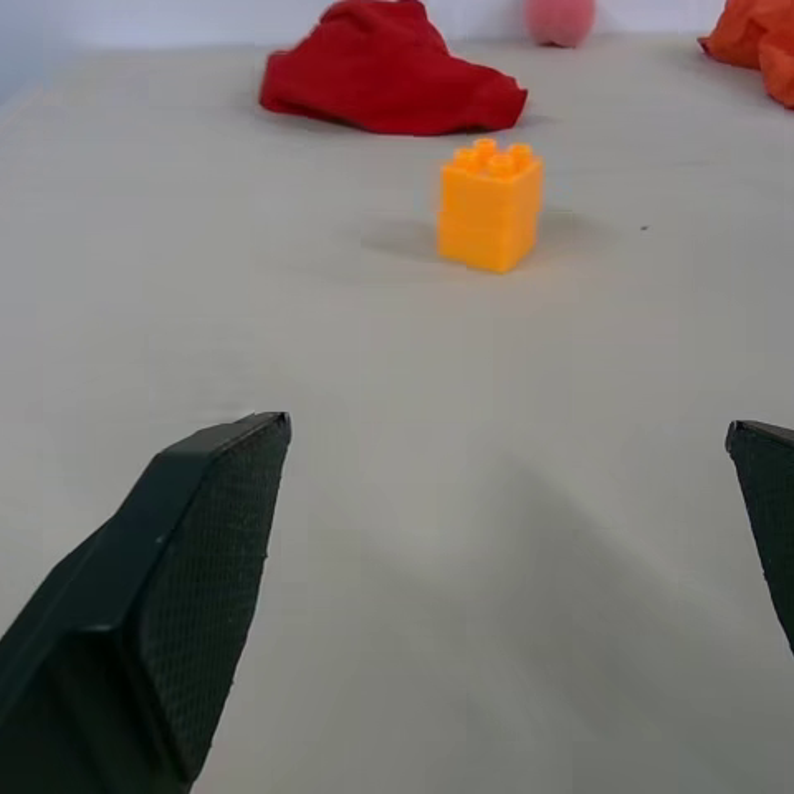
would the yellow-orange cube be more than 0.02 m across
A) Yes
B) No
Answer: A
